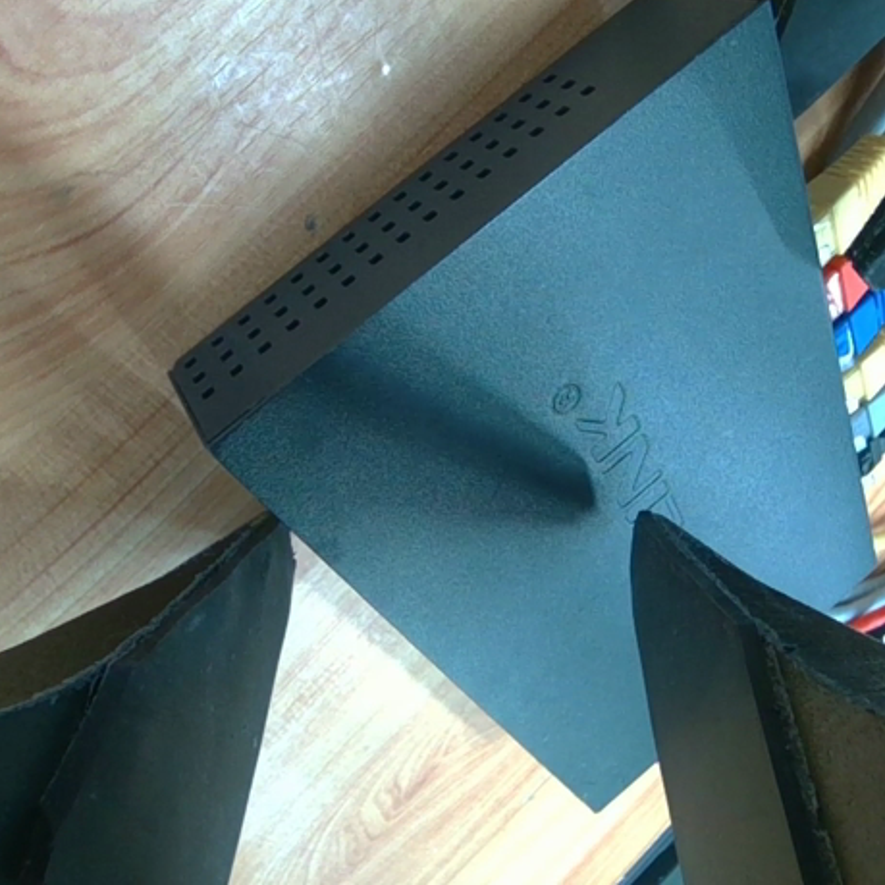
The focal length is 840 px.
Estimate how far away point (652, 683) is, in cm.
12.9
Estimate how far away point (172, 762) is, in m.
0.089
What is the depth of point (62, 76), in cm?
10.0
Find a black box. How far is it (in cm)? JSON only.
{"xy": [531, 365], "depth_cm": 13.0}
